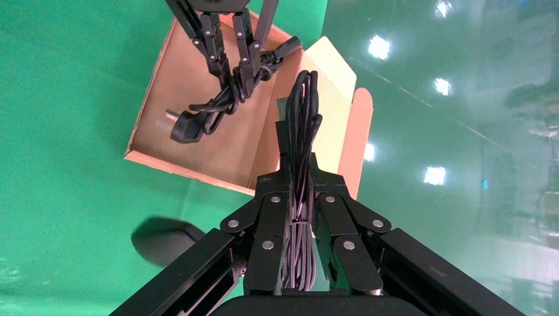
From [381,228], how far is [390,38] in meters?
0.678

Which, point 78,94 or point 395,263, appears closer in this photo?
point 395,263

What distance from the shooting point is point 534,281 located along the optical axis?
40.91 inches

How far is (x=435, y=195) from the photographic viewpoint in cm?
72.3

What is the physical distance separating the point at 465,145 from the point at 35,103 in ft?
3.133

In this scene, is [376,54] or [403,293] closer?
[403,293]

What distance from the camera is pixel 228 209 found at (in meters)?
0.417

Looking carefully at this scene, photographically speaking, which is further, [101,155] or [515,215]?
[515,215]

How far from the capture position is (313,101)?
14.5 centimetres

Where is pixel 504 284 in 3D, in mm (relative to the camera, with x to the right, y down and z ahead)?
(714, 394, 911)

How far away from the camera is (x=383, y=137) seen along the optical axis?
2.046ft

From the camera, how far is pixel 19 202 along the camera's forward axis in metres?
0.296

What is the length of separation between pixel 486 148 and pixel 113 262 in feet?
3.384

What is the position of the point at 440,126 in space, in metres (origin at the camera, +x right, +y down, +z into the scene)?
(0.420, -0.093, 0.757)

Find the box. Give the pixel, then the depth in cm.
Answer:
(237, 145), 41.8 cm

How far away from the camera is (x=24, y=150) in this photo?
299 millimetres

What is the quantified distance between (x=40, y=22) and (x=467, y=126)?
0.968 metres

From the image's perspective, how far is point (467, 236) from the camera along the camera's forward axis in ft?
2.633
